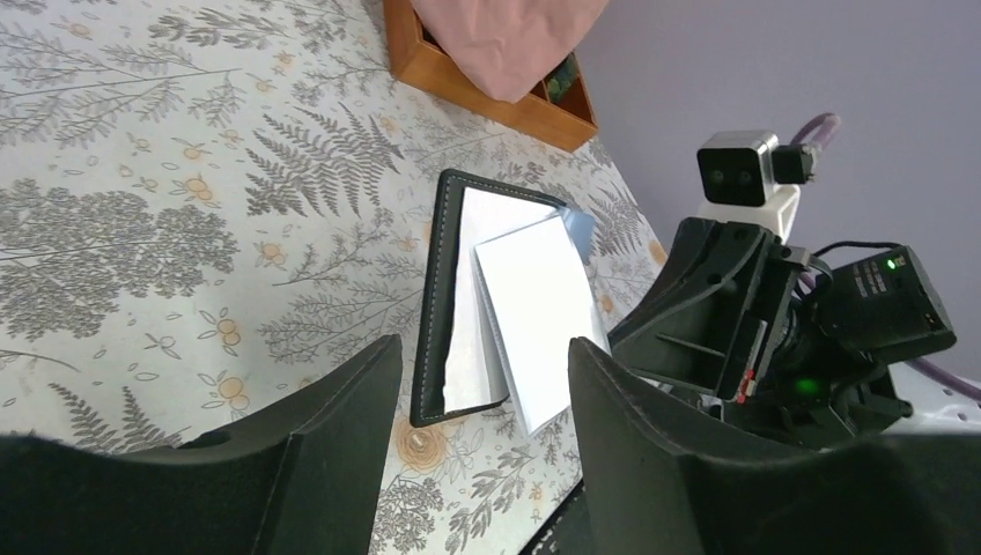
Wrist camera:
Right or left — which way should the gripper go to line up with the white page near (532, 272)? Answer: Right.
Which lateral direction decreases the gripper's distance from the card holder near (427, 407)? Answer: Left.
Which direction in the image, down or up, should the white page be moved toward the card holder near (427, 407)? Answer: Down.
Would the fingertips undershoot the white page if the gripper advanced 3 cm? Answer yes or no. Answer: Yes.
